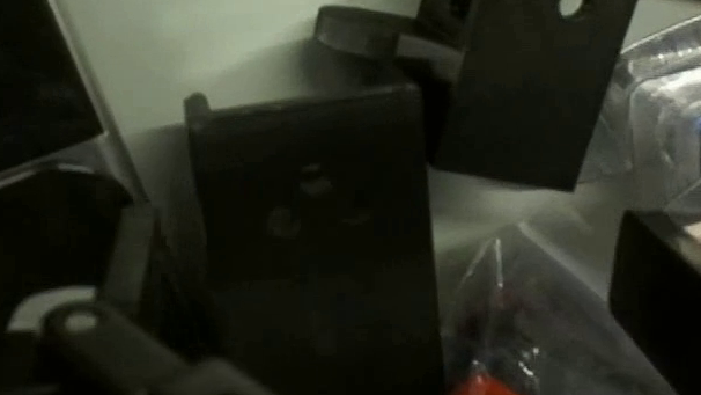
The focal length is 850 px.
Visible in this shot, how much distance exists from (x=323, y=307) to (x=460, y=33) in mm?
61

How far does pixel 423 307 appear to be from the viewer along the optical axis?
0.176m

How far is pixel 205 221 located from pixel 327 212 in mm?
24

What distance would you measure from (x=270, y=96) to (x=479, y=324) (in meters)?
0.077

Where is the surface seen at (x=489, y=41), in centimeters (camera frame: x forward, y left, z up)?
(16.7, -2.7, 3.0)

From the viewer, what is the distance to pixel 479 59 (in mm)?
168

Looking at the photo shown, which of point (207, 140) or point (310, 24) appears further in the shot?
point (310, 24)

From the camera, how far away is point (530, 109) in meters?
0.174

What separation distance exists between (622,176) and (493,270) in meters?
0.038

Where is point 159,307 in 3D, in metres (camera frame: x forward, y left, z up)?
(0.151, 0.034, -0.020)

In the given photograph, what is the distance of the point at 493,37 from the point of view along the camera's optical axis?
0.549 ft

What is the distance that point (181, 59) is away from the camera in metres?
0.194

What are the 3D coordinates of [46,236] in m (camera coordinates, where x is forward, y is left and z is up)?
(0.168, 0.062, -0.008)

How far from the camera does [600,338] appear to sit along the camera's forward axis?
0.200 metres

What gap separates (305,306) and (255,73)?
0.196ft

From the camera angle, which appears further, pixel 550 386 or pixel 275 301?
pixel 550 386

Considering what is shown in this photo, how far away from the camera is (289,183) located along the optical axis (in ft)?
0.532

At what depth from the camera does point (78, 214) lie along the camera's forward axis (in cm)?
16.9

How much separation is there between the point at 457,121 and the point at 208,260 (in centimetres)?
5.6

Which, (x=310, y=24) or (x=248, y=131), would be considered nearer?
(x=248, y=131)

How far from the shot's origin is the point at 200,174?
0.158 metres
